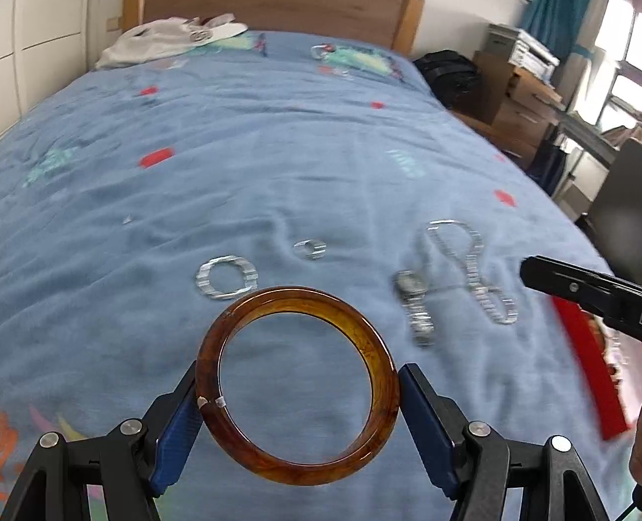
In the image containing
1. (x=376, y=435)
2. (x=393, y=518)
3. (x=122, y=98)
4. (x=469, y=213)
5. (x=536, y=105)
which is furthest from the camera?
(x=536, y=105)

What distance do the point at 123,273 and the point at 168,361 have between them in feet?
0.28

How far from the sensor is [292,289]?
120 millimetres

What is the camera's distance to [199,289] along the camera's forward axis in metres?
0.21

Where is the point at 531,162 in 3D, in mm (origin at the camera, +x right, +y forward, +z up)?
(1248, 1442, 605)

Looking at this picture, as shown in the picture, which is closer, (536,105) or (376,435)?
(376,435)

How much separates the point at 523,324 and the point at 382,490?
0.21 metres

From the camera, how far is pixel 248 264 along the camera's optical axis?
235 millimetres

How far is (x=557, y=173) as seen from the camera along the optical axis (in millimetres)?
1376

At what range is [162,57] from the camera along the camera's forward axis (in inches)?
32.49

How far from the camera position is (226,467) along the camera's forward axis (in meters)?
0.13

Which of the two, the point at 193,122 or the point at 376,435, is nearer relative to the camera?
the point at 376,435

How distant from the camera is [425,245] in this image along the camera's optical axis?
0.30 m

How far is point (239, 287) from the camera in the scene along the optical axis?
0.716 ft

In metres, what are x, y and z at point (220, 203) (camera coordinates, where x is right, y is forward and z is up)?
(-0.095, 0.279, 0.056)

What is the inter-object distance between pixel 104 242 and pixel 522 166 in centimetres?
215.4

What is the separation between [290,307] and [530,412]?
0.733ft

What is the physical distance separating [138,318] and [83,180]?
0.742 ft

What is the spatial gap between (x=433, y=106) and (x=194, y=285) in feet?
3.50

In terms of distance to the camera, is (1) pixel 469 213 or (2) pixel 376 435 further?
(1) pixel 469 213

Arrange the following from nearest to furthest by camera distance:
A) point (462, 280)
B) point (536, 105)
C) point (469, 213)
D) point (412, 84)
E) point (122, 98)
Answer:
point (462, 280), point (469, 213), point (122, 98), point (412, 84), point (536, 105)

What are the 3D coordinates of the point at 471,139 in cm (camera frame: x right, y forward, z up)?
(41.3, 72.2, 33.8)

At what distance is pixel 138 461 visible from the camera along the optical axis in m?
0.06
